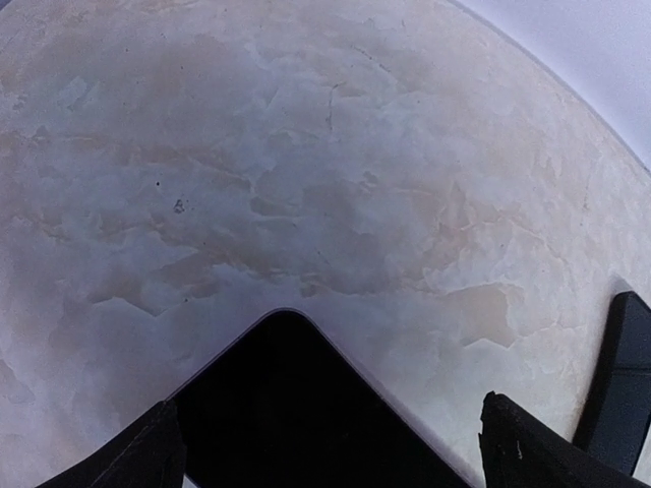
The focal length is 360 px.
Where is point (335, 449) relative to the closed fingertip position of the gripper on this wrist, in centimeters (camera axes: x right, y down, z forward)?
(0.2, 2.2, 1.9)

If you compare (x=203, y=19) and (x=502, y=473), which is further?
(x=203, y=19)

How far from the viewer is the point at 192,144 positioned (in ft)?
0.443

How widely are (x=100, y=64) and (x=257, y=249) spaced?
121 mm

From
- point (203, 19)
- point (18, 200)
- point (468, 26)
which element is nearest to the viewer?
point (18, 200)

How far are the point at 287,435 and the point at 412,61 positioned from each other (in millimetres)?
186

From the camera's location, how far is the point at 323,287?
134 mm

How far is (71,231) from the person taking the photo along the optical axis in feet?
0.379

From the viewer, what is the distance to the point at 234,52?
150 mm

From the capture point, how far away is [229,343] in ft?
0.398

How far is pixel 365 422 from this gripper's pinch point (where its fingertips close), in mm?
29

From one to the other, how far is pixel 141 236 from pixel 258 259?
46 mm

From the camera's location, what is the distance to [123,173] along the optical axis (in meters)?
0.126

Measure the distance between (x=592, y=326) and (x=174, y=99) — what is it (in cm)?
24.7

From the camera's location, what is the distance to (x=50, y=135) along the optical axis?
4.74 inches

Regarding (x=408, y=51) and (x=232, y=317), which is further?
(x=408, y=51)

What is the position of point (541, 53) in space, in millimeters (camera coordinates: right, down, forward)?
(165, -147, 214)

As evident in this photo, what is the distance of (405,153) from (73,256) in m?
0.147

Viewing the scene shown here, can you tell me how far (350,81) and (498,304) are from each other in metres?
0.126

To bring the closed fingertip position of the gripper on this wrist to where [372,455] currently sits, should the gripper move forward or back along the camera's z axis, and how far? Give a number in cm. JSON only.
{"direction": "forward", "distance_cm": 2.1}

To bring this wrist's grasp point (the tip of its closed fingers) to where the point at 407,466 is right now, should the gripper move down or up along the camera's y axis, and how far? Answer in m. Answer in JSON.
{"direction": "down", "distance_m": 0.033}

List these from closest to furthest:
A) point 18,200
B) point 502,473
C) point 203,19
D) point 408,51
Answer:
point 502,473 < point 18,200 < point 203,19 < point 408,51

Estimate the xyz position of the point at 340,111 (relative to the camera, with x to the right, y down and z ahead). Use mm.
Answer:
(6, -60, 155)

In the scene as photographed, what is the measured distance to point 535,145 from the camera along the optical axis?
183 mm

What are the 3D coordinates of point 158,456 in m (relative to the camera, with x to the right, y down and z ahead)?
(-0.047, 0.059, 0.080)

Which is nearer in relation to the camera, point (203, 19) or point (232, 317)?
point (232, 317)

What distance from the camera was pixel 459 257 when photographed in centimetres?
15.1
